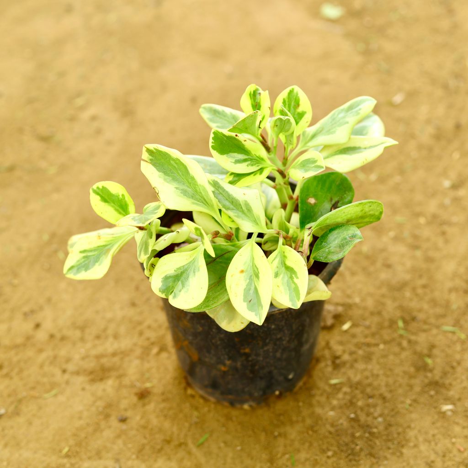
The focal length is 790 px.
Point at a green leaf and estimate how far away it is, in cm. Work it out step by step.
Location: (250, 283)
Endpoints: (247, 244), (254, 322)
Span in pixels = sqrt((254 - 247)^2 + (322 - 244)^2) = 78 px
True span ≈ 4.8 cm
Distance = focal length * true span / span in pixels = 790 * 4.8 / 78 = 48.6 cm
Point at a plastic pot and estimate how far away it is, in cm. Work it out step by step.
Location: (247, 350)
Endpoints: (181, 365), (317, 336)
Span in pixels = sqrt((317 - 181)^2 + (365 - 336)^2) = 139 px
True span ≈ 10.8 cm
Distance = focal length * true span / span in pixels = 790 * 10.8 / 139 = 61.4 cm
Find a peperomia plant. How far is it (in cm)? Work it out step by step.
Location: (244, 208)
Endpoints: (68, 276), (393, 140)
Span in pixels = sqrt((393 - 68)^2 + (276 - 140)^2) = 352 px
True span ≈ 23.0 cm
Distance = focal length * true span / span in pixels = 790 * 23.0 / 352 = 51.6 cm
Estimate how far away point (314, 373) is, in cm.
69.0
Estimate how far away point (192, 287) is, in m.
0.482
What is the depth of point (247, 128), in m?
0.501
